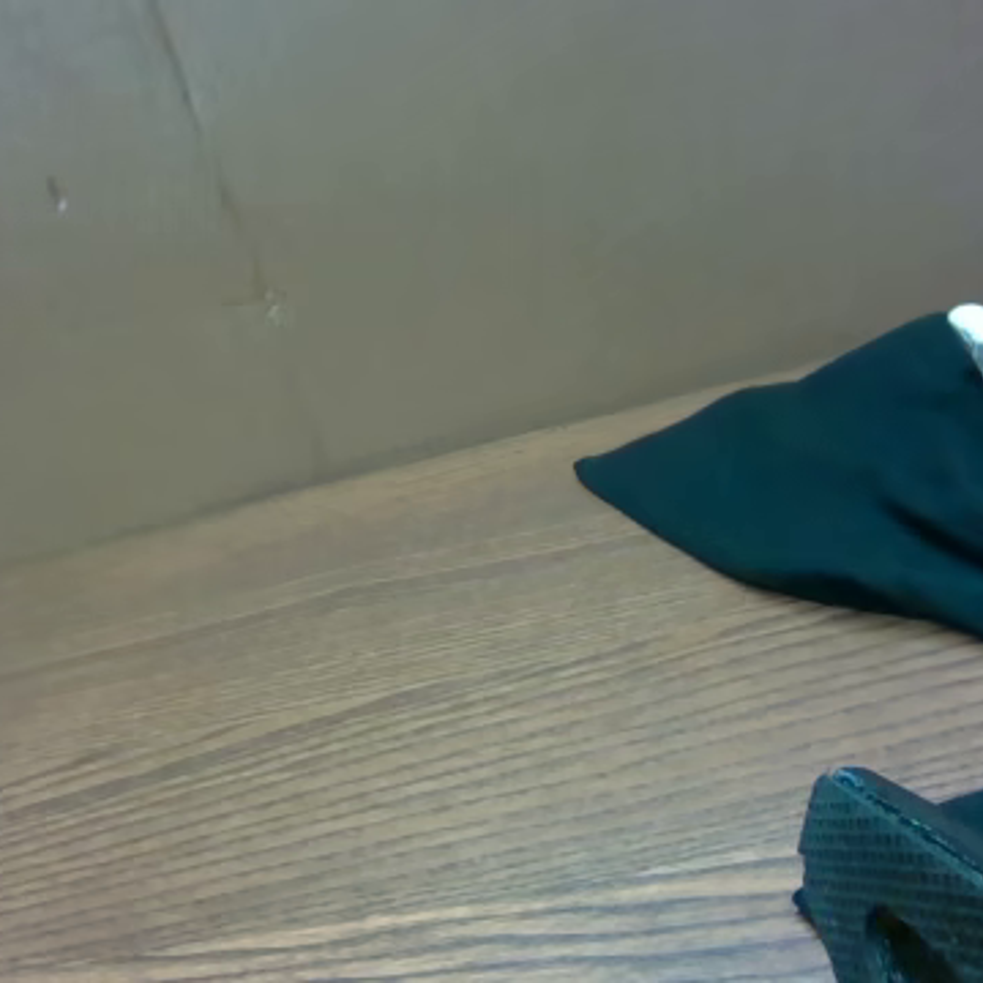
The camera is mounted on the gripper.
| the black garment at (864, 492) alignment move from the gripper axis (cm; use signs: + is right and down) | [23, 11] |
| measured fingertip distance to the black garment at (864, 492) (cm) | 41 |
